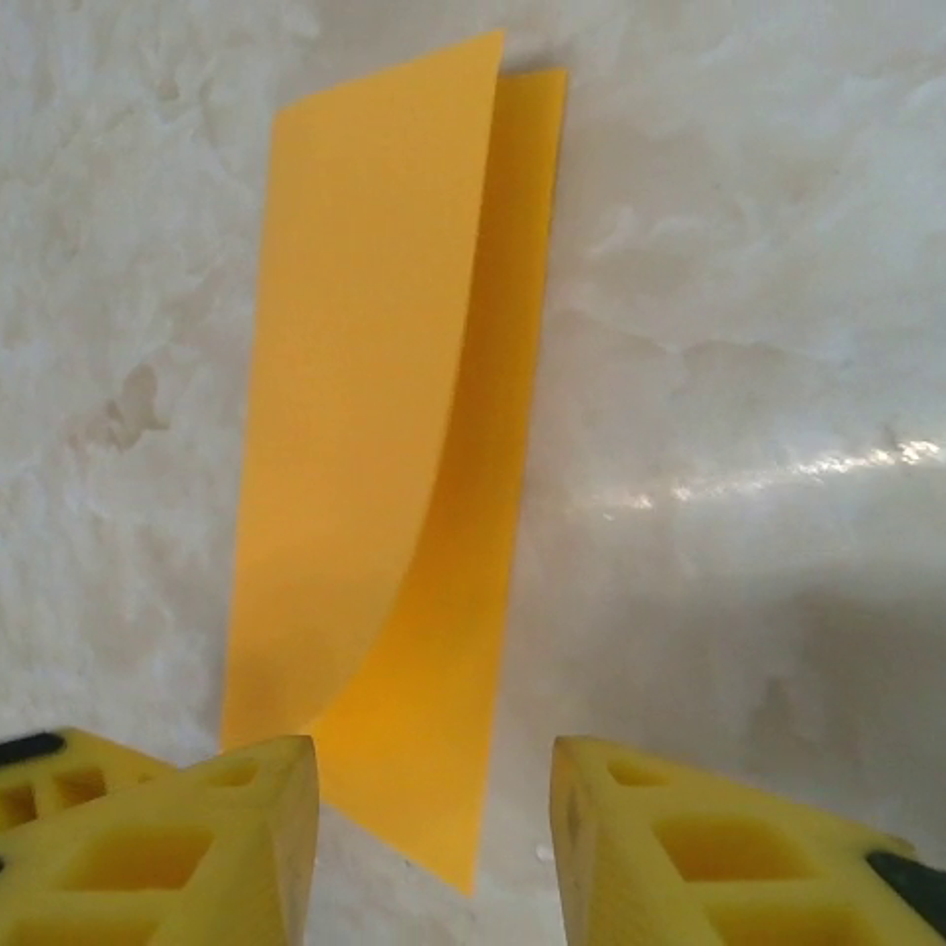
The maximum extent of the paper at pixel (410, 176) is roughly 0.20 m.
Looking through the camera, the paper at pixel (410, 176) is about 0.18 m away.
